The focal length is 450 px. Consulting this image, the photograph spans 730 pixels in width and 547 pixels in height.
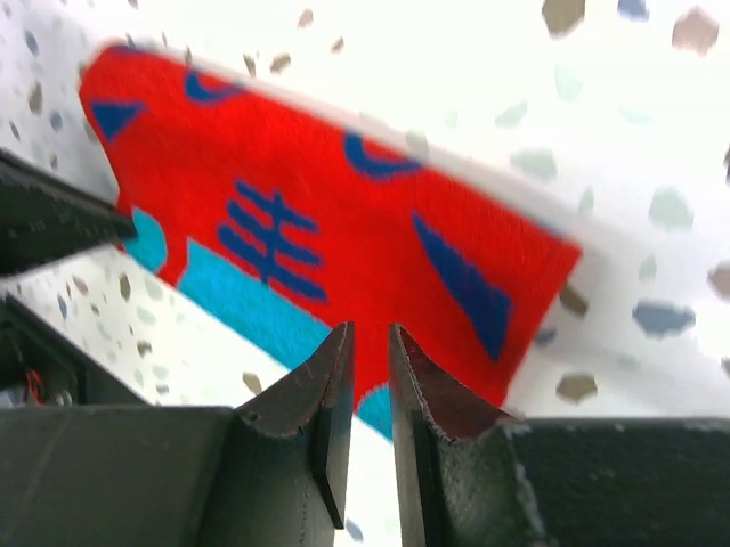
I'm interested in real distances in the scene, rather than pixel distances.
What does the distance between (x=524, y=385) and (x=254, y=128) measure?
164 millimetres

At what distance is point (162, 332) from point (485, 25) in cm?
27.5

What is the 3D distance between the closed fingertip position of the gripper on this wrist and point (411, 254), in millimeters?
49

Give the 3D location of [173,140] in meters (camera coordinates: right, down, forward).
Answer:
(-0.100, -0.070, 0.222)

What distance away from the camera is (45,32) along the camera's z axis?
291 millimetres

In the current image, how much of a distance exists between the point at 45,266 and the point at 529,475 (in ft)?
1.012

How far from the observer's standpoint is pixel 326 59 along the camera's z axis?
196 millimetres

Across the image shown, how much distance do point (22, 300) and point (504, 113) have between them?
0.459 m

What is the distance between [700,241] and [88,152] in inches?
13.67

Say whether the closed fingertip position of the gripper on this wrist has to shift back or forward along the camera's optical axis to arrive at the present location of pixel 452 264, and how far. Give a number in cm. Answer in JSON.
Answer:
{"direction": "forward", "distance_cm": 2.8}

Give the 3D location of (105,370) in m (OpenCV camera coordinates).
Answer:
(-0.223, 0.075, 0.369)

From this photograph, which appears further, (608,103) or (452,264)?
(452,264)

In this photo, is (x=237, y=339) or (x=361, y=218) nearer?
(x=361, y=218)

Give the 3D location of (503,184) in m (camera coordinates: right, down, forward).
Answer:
(0.050, -0.037, 0.173)

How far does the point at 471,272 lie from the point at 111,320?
0.297 meters

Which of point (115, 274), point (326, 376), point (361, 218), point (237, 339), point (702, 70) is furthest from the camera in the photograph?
point (115, 274)

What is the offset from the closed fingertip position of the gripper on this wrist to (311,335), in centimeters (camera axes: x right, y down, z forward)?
(-2.9, 1.0, 7.4)

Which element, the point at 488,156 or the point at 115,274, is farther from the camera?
the point at 115,274

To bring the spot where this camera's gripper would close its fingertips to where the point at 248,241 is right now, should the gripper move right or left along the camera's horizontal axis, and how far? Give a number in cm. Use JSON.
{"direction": "left", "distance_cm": 6.3}

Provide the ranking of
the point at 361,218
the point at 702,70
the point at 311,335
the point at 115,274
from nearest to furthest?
the point at 702,70 < the point at 361,218 < the point at 311,335 < the point at 115,274

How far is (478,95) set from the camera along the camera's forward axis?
0.169m

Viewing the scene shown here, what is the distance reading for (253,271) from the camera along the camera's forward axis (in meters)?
0.232

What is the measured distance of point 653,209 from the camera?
0.494 feet

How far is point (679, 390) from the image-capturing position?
0.529 ft

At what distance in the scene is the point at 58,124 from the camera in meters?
0.311

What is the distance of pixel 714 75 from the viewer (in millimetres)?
134

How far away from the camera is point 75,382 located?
38.1cm
